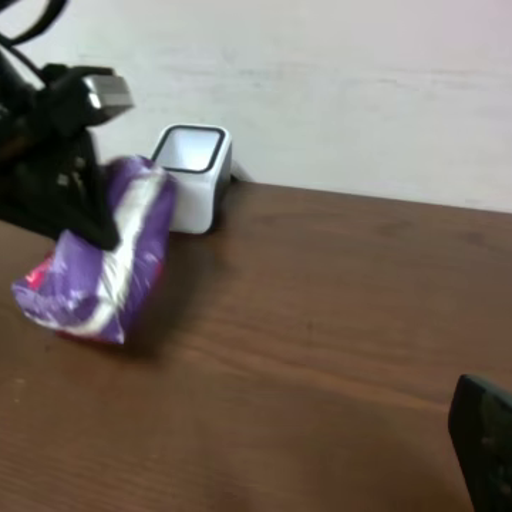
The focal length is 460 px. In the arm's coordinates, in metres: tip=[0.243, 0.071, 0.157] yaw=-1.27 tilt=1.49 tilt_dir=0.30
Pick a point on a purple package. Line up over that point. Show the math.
Purple package: pixel (80, 293)
Spot straight below the gripper: below the picture
Error right in the picture ~ -0.088 m
Error up in the picture ~ 0.183 m
Picture right, in the arm's axes = (cos(yaw), sin(yaw)) = (cos(-1.27), sin(-1.27)) = (0.296, -0.955)
Picture up, in the arm's axes = (-sin(yaw), cos(yaw)) = (0.955, 0.296)
Move = error right * picture right + error up * picture up = -0.088 * (0.296, -0.955) + 0.183 * (0.955, 0.296) = (0.149, 0.138) m
Goal = tip + move = (0.243, 0.071) + (0.149, 0.138) = (0.392, 0.209) m
Distance to move = sqrt(0.149**2 + 0.138**2) = 0.203 m
Lined up to begin with (within 0.02 m)? 0.203 >= 0.02, so no
